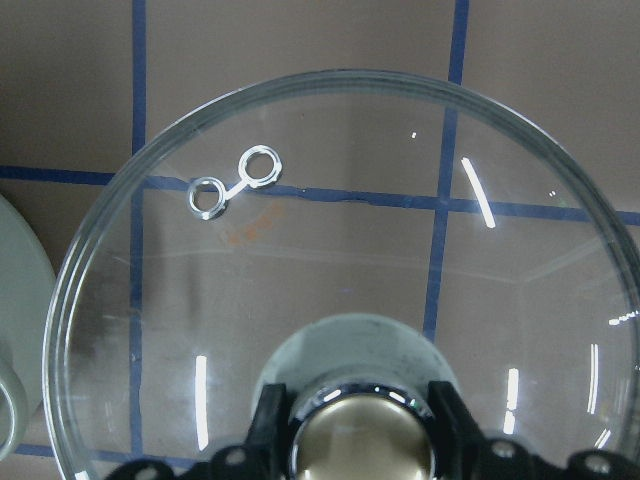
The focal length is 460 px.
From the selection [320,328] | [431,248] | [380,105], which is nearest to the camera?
[320,328]

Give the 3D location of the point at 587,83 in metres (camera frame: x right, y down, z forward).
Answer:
(0.193, -0.113, 0.340)

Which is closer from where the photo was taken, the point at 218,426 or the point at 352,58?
the point at 352,58

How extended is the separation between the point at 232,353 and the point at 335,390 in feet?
0.841

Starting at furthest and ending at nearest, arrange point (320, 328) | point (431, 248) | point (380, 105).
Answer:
1. point (431, 248)
2. point (380, 105)
3. point (320, 328)

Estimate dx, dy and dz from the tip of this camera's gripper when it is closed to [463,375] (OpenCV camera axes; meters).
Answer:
(0.098, 0.050, 0.207)

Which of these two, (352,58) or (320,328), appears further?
(352,58)

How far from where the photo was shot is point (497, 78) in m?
0.341

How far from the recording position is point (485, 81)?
1.122 feet

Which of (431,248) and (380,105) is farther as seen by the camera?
(431,248)

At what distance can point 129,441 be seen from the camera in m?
0.368

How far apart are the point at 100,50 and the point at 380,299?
28.6 cm

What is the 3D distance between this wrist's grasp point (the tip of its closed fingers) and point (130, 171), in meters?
0.125

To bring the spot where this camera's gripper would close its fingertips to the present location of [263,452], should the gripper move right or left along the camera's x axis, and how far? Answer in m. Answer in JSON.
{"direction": "left", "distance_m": 0.026}

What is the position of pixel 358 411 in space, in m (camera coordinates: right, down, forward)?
(0.009, 0.047, 0.123)

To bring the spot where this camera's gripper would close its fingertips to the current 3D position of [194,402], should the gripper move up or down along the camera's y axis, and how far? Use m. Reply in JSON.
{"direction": "down", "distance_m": 0.071}

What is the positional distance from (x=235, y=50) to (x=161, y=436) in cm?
30.6

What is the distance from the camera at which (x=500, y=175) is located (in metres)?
0.344

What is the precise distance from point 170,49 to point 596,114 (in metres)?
0.321

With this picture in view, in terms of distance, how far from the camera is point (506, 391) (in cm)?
35.5

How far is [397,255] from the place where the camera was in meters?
0.365

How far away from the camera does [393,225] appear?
14.29 inches

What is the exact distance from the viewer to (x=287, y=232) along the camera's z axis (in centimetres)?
36.0

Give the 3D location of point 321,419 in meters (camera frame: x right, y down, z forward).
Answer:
(-0.001, 0.049, 0.123)

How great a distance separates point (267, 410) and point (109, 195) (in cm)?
10.5

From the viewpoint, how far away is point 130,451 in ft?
1.206

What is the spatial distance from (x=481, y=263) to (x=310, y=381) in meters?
0.256
